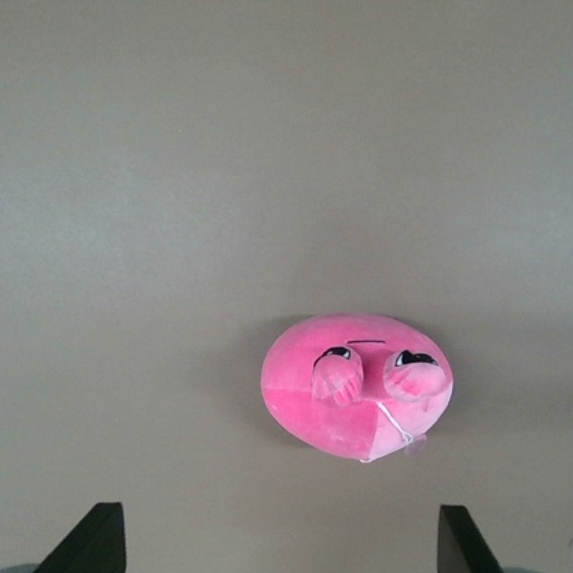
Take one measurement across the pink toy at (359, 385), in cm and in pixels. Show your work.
Physical span ≈ 17.4 cm
Endpoints: (276, 343), (434, 423)
Span in pixels = sqrt((434 - 276)^2 + (423 - 343)^2) = 177 px
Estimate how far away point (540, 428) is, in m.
0.634
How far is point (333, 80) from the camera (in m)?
0.573
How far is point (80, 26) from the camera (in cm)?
55.4
